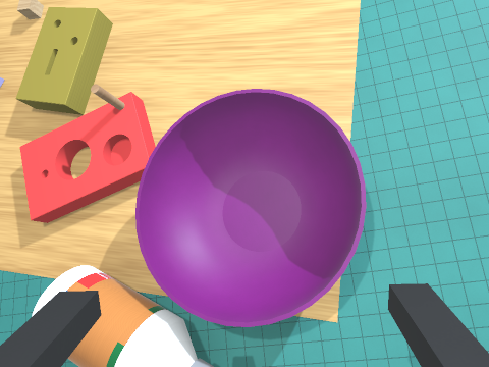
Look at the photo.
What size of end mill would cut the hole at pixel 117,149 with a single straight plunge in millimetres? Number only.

31

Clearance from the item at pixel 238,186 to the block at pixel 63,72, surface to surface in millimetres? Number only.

143

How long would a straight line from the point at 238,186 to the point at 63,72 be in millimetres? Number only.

224

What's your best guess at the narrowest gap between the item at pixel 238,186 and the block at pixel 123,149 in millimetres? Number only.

30

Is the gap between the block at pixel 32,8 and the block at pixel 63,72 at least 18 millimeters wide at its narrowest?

Yes.

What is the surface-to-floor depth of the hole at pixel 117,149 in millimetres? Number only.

12

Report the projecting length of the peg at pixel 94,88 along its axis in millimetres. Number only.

37

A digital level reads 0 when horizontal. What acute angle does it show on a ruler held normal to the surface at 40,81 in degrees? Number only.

90

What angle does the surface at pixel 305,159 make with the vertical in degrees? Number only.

56

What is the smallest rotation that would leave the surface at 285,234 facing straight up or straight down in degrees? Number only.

1

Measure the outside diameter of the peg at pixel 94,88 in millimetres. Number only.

8

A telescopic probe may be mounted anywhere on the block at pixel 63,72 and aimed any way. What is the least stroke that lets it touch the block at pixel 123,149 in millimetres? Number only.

16

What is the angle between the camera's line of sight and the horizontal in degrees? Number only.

67

